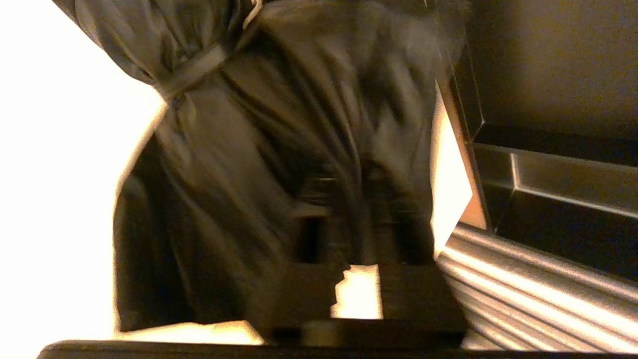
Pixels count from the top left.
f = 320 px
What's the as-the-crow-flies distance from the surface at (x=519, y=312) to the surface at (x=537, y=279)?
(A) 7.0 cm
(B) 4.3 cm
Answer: A
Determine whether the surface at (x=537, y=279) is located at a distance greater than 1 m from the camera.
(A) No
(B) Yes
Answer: A
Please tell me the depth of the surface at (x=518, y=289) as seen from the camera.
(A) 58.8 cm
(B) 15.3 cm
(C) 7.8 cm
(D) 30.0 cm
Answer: A
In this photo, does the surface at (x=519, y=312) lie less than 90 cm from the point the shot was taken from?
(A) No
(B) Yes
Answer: B
